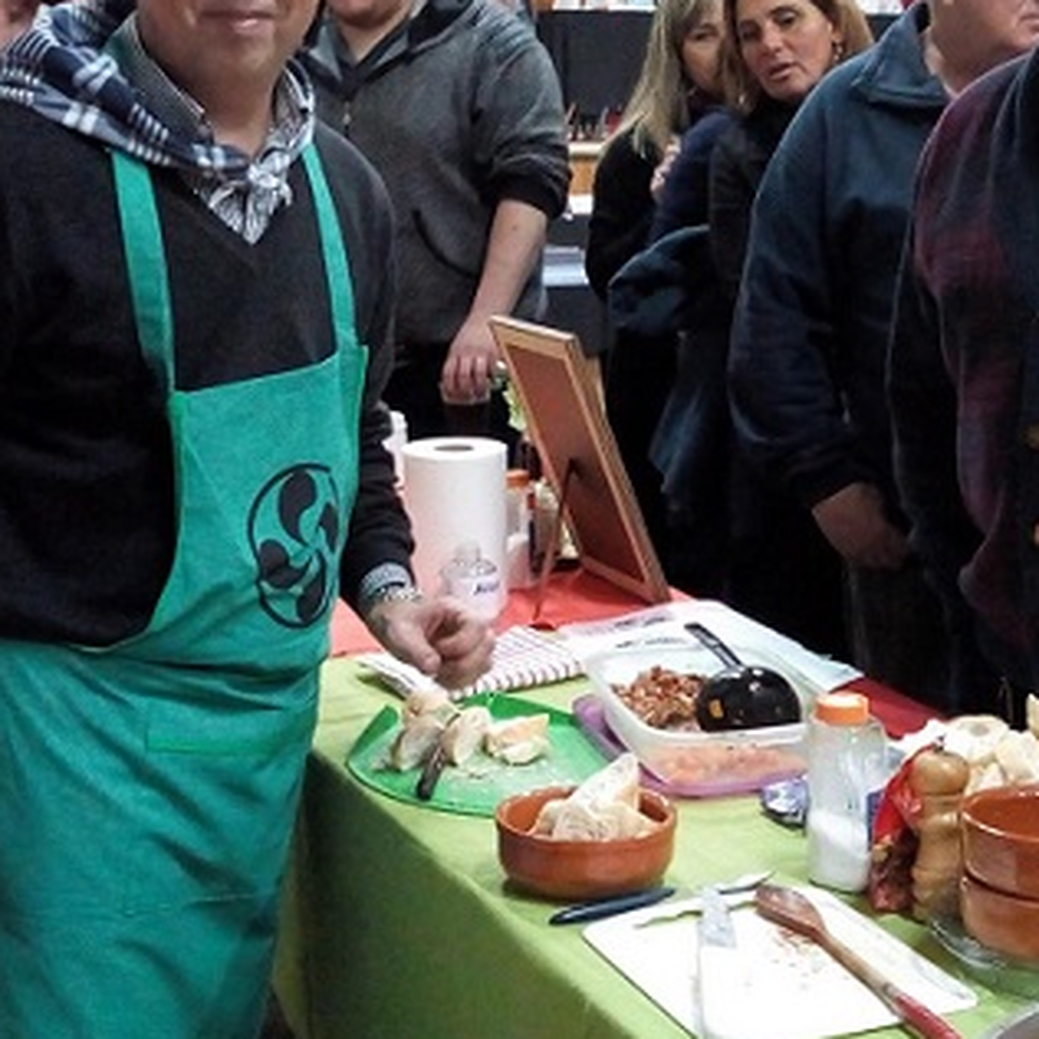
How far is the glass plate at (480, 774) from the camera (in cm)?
185.6
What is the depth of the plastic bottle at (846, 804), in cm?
157.3
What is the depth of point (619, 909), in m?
1.531
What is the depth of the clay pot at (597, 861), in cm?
155.5
